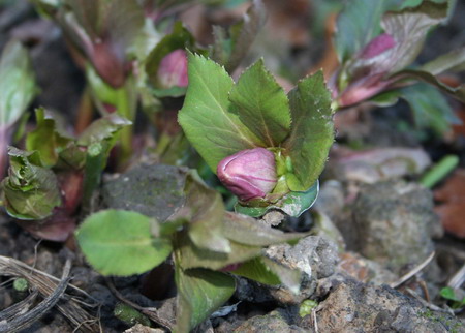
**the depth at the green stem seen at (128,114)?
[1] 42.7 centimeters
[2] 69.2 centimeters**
1

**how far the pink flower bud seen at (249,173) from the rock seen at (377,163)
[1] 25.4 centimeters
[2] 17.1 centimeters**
2

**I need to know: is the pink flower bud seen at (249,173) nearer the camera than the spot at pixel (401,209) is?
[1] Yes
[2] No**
1

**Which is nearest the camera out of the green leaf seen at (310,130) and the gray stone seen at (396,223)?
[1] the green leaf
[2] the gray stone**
1

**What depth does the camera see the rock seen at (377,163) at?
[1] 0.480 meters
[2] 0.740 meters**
1

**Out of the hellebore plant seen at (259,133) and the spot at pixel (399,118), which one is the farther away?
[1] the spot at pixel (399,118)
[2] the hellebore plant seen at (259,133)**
1

